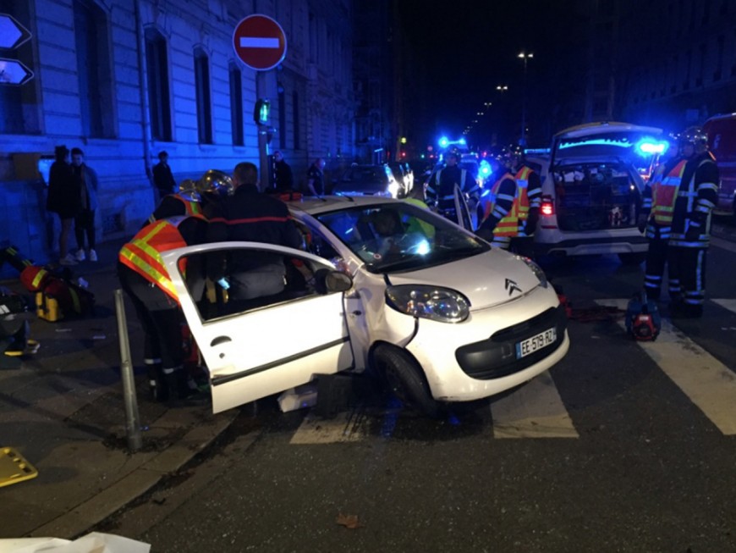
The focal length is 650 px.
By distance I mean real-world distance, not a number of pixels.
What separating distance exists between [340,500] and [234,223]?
2.35 m

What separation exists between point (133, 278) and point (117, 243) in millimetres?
8628

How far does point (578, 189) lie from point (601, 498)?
288 inches

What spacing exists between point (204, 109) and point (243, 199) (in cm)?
1497

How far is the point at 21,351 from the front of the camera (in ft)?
20.5

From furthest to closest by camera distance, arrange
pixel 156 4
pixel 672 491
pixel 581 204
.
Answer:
pixel 156 4 → pixel 581 204 → pixel 672 491

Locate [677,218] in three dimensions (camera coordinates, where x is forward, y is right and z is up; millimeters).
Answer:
(7047, 3331, 629)

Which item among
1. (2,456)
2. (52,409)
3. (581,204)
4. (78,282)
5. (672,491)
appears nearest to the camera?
(672,491)

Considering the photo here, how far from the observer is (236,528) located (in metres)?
3.41

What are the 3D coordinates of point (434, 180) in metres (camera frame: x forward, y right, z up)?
(10.53, 1.07, 1.54)

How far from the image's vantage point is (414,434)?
442 cm

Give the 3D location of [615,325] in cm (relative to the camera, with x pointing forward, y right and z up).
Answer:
(676, 256, -51)

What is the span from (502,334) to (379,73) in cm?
5416

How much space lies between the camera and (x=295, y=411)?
496 centimetres

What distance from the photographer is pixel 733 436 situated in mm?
4148

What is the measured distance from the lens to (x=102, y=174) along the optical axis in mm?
12523

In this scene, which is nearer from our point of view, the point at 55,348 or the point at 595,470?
the point at 595,470

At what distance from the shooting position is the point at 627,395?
16.1 ft

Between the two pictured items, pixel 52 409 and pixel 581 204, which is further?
pixel 581 204

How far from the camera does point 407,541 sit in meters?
3.20

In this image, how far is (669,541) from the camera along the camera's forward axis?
3.08m

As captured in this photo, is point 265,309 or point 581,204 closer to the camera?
point 265,309

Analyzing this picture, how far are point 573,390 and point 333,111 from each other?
118 feet
